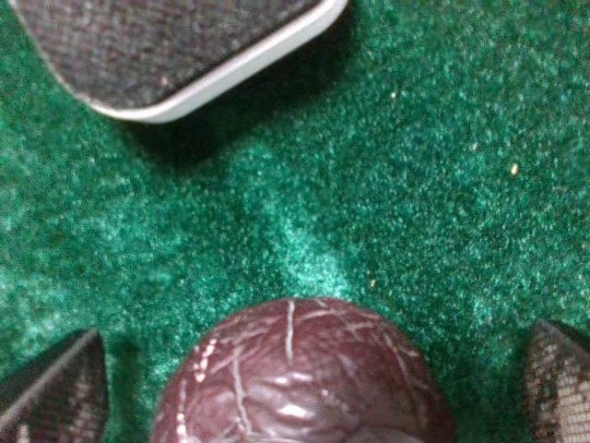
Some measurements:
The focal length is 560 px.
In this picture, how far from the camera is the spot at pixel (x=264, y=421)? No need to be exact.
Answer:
9 centimeters
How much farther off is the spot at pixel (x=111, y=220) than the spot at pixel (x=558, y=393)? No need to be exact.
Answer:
3 centimeters
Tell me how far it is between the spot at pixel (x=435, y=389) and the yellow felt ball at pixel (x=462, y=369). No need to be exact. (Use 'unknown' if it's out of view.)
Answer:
unknown
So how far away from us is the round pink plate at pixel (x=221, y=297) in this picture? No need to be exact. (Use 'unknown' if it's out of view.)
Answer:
unknown
